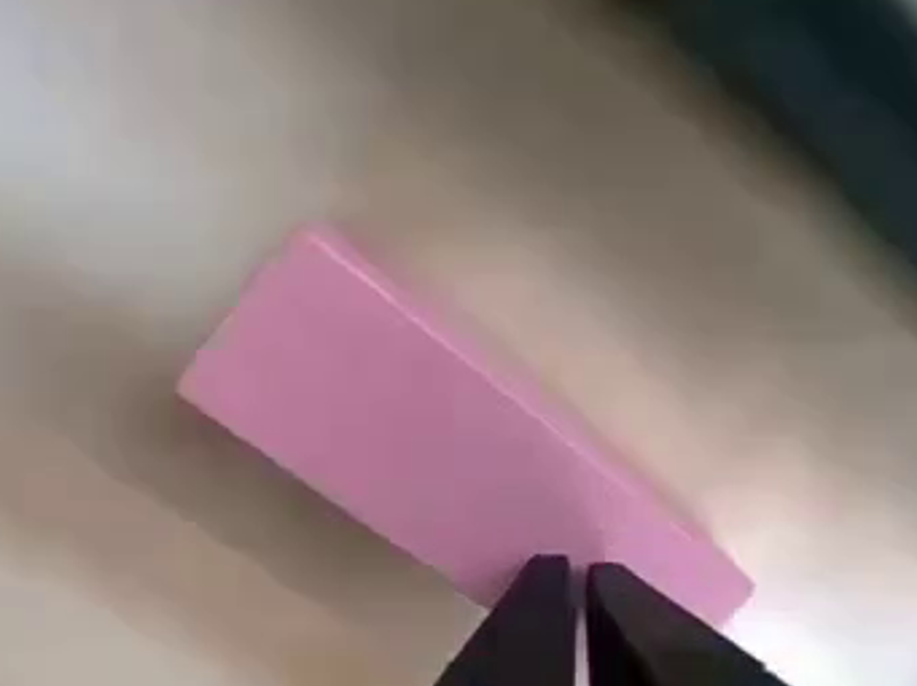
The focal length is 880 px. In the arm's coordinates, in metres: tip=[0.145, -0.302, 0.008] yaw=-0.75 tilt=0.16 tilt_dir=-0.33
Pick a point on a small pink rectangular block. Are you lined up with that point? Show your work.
Small pink rectangular block: pixel (332, 375)
Where the gripper would land: (573, 544)
Error right in the picture ≈ -0.032 m
Error up in the picture ≈ 0.028 m
Picture right, in the arm's axes = (cos(yaw), sin(yaw)) = (cos(-0.75), sin(-0.75)) = (0.732, -0.682)
Picture up, in the arm's axes = (-sin(yaw), cos(yaw)) = (0.682, 0.732)
Move = error right × picture right + error up × picture up = -0.032 × (0.732, -0.682) + 0.028 × (0.682, 0.732) = (-0.004, 0.042) m
Goal = tip + move = (0.145, -0.302) + (-0.004, 0.042) = (0.141, -0.260) m
Distance to move = √((-0.004)² + 0.042²) = 0.042 m
Lined up (within 0.02 m)? 0.042 ≥ 0.02, so no
